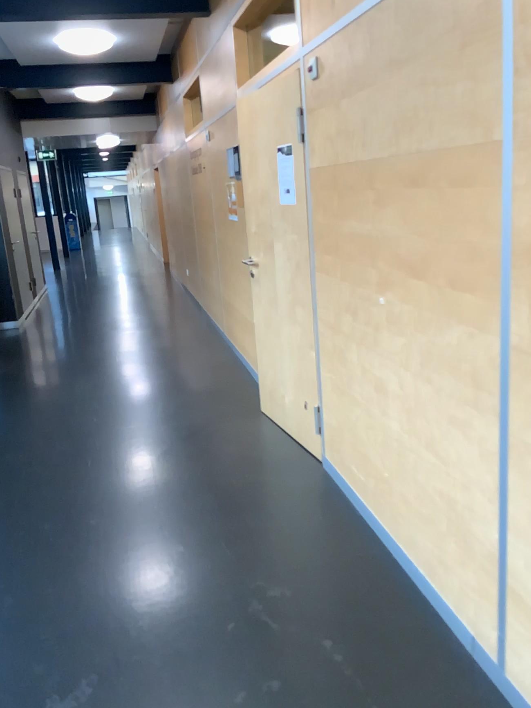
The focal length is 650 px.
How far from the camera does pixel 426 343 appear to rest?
2.11 m

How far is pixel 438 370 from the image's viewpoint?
2054 millimetres

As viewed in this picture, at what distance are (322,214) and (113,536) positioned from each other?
69.0 inches

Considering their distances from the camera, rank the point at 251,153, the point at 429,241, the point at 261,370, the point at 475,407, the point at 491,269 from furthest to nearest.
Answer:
the point at 261,370 → the point at 251,153 → the point at 429,241 → the point at 475,407 → the point at 491,269

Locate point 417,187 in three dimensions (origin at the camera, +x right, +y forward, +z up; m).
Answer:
(0.48, 2.03, 0.53)

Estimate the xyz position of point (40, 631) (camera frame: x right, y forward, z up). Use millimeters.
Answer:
(-804, 2325, -989)

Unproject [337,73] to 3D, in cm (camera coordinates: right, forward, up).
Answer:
(29, 256, 112)

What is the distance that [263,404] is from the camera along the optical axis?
433cm

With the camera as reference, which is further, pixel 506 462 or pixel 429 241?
pixel 429 241

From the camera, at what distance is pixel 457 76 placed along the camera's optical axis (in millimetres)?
1713

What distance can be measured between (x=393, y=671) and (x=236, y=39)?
398cm

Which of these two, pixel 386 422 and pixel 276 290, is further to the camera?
pixel 276 290

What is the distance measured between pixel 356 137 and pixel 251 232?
1.52 metres

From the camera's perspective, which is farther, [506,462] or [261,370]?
[261,370]

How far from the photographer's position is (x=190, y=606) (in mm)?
2407

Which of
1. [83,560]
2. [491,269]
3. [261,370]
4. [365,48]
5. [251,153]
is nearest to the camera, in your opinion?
[491,269]

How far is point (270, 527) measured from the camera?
2.93m

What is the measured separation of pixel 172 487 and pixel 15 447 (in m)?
1.31

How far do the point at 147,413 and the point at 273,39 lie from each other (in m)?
2.62

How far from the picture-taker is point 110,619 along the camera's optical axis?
237cm

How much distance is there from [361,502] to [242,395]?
6.27 ft

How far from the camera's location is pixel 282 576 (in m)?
2.56

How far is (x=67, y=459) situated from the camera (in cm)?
382
